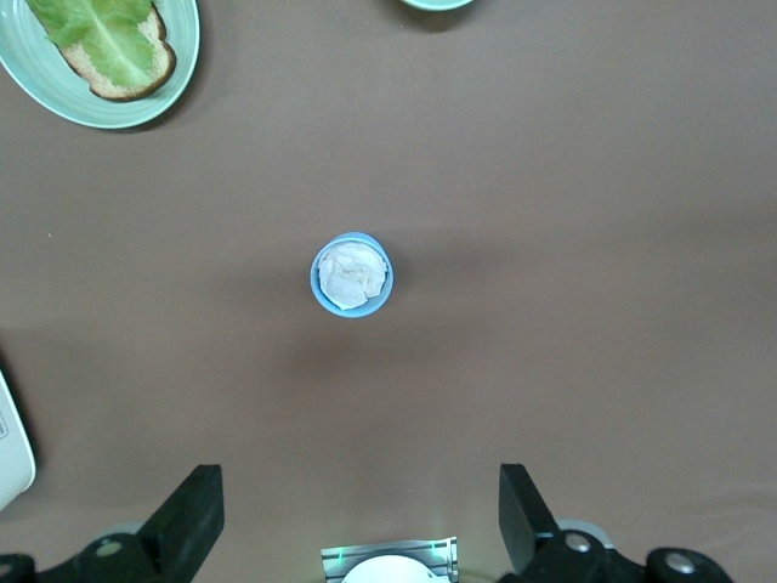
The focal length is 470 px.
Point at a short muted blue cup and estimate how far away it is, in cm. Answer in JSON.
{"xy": [376, 303], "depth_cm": 46.3}
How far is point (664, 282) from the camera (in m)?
0.58
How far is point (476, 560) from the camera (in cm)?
68.9
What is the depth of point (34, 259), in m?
0.53
